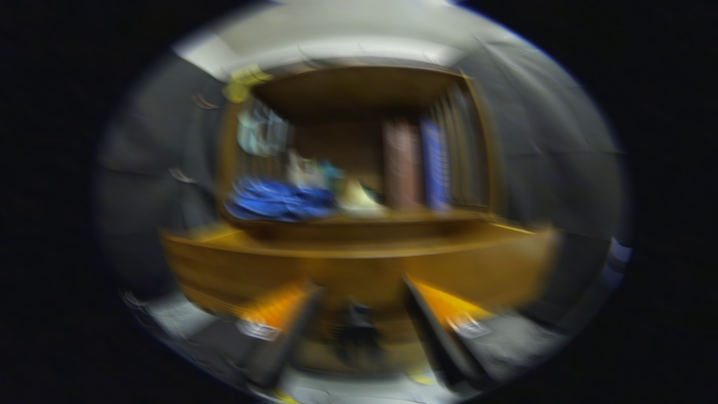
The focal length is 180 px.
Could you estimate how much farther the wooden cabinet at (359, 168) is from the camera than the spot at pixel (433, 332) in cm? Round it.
55 cm more distance.
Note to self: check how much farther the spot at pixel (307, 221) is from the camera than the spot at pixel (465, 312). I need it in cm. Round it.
The spot at pixel (307, 221) sits 21 cm further back.
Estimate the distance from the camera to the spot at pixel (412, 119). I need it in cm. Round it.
Looks like 60 cm.
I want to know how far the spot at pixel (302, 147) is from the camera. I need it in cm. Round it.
Estimated at 60 cm.
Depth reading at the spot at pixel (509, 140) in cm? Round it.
It's roughly 61 cm from the lens.
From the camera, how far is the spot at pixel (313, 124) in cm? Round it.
Its depth is about 60 cm.
